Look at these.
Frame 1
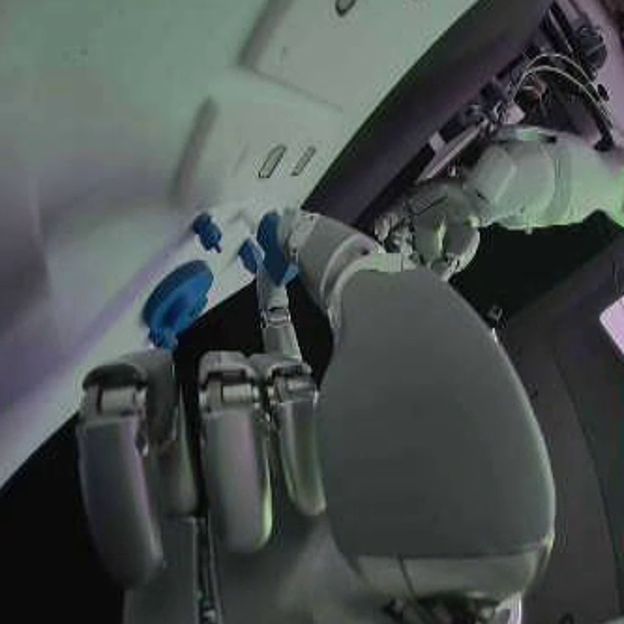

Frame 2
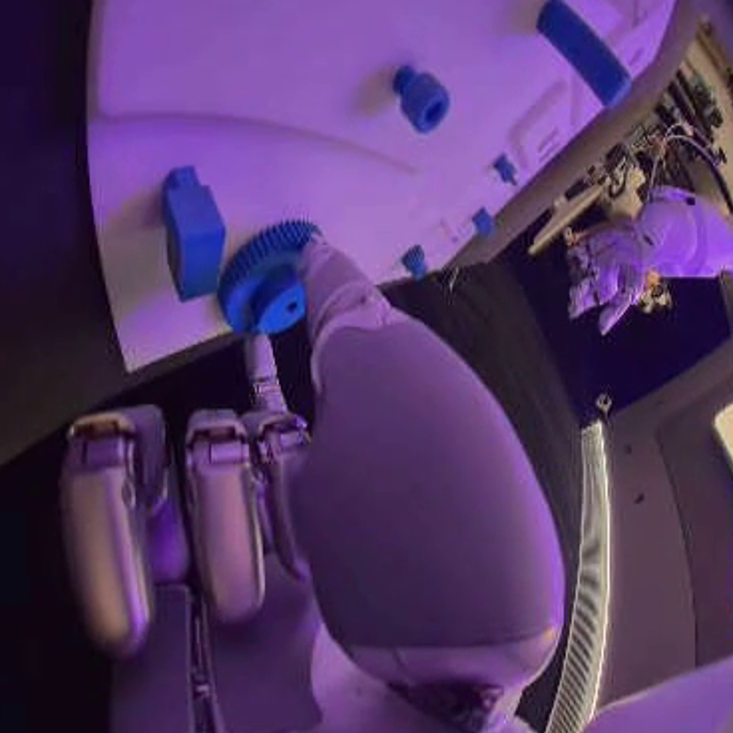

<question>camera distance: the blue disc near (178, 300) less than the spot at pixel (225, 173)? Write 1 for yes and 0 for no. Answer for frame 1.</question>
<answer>0</answer>
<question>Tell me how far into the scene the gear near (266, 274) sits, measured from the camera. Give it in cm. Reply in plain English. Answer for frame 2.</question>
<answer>The camera is 11.3 centimetres from the gear near (266, 274).</answer>
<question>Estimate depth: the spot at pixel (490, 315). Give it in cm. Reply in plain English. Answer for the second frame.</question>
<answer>About 145.0 centimetres from the camera.</answer>
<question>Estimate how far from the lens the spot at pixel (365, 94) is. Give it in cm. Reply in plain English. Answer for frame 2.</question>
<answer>It's about 6.7 centimetres away.</answer>
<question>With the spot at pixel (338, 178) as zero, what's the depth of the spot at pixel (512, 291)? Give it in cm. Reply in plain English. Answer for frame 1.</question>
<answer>Estimated 185.4 centimetres.</answer>
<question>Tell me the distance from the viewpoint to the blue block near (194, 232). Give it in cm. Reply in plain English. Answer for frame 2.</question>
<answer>5.4 centimetres or so.</answer>
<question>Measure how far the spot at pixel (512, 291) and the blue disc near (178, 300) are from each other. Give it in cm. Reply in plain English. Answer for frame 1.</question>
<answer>approx 296.6 centimetres</answer>
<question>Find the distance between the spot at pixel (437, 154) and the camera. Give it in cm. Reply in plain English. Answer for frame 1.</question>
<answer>Its depth is about 128.9 centimetres.</answer>
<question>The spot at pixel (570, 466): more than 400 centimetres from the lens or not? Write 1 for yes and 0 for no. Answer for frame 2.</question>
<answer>0</answer>
